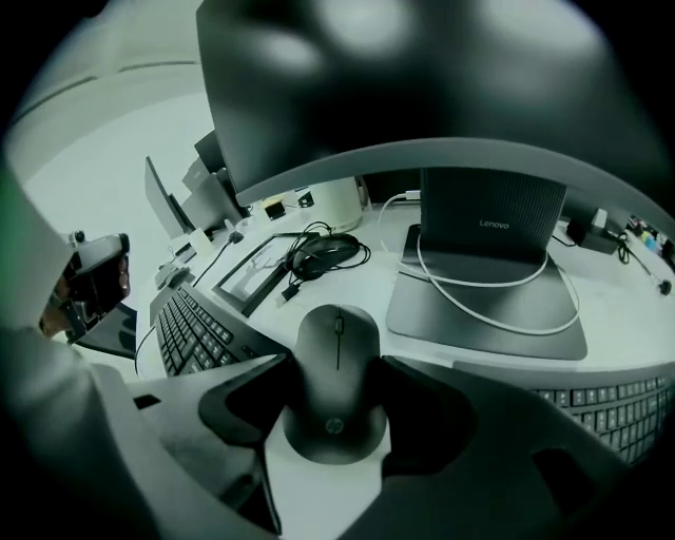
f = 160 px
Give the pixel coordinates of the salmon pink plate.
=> Can't see any salmon pink plate
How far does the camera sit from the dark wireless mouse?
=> Approximately 3.0 inches
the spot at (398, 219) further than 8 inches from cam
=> Yes
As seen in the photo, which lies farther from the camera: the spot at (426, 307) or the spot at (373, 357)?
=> The spot at (426, 307)
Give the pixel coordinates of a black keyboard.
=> (195, 328)
